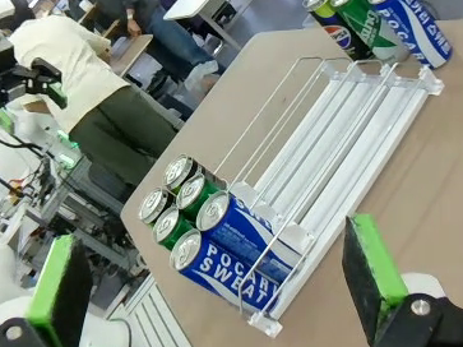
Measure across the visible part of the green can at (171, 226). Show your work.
Real size ≈ 4.3 cm
Edge pixels: (157, 241), (182, 217)
Apparent size = √((182 − 157)² + (241 − 217)²) = 35 px
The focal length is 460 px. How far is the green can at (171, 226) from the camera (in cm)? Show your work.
Distance = focal length × real size ÷ apparent size = 460 × 4.3 ÷ 35 = 56.5 cm
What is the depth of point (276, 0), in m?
3.980
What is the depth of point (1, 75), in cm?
60.5
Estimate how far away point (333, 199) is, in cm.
57.1
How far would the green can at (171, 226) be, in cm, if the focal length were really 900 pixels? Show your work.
Distance = focal length × real size ÷ apparent size = 900 × 4.3 ÷ 35 = 110.6 cm
